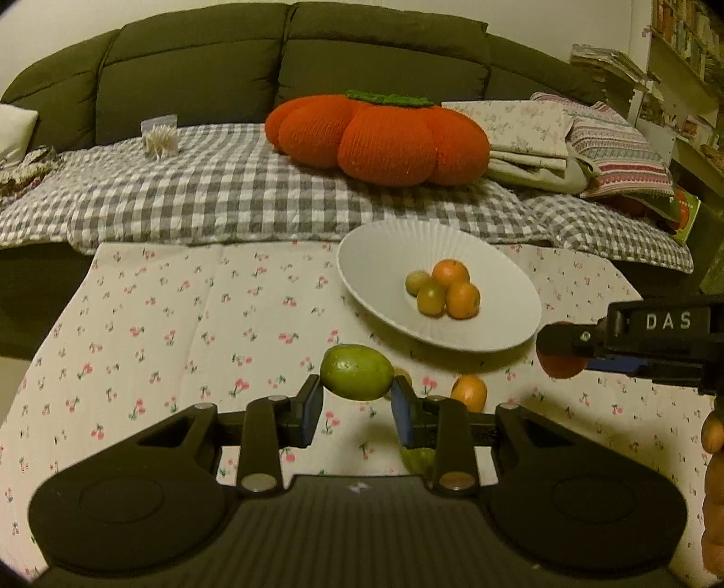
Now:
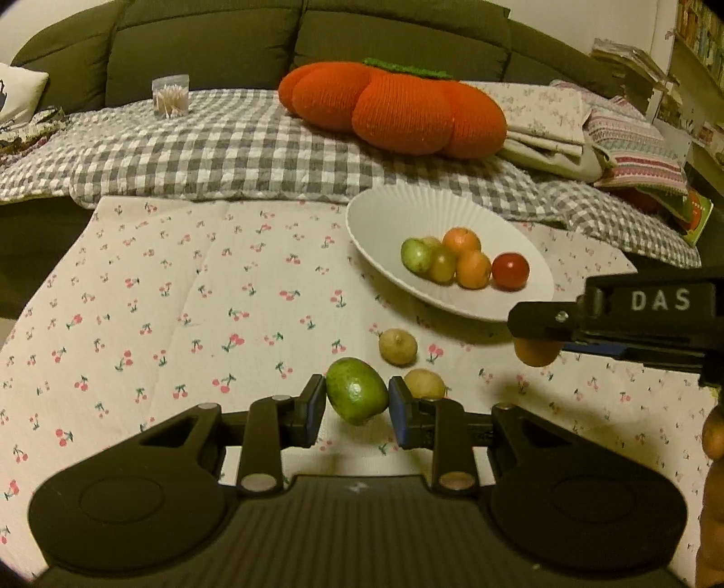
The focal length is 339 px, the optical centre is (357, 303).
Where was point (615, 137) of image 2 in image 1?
[598, 145]
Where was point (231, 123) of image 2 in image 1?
[221, 164]
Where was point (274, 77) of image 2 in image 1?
[260, 109]
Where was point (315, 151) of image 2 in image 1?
[303, 190]
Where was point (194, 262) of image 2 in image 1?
[195, 309]
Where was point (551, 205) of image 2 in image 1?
[537, 223]
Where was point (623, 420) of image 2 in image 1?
[616, 431]
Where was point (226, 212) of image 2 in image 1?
[221, 256]
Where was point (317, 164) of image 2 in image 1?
[307, 203]
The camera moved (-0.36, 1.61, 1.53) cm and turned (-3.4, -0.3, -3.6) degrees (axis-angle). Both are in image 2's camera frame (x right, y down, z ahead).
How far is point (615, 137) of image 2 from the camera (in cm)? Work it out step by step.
In image 1: (598, 145)
Lens distortion: too large to triangulate
Estimated depth ~ 49.9 cm
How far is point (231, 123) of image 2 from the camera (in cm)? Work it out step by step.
In image 1: (221, 164)
Lens distortion: too large to triangulate
Estimated depth ~ 39.3 cm
